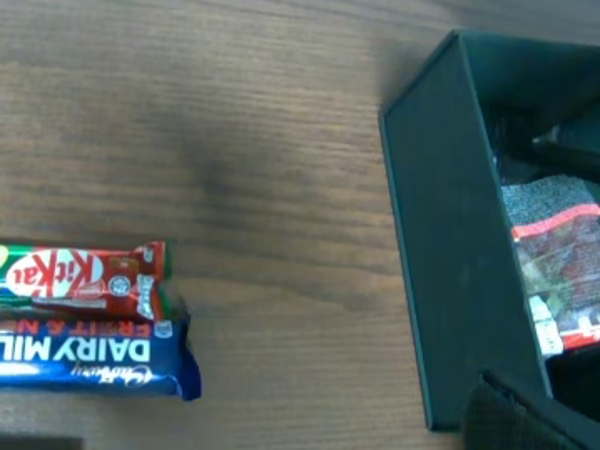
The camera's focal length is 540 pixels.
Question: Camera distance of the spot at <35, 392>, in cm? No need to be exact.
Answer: 22

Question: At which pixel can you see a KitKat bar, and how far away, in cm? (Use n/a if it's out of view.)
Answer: <17, 265>, 22 cm

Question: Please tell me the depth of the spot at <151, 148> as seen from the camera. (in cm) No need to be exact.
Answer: 28

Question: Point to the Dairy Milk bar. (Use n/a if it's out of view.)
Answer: <17, 353>

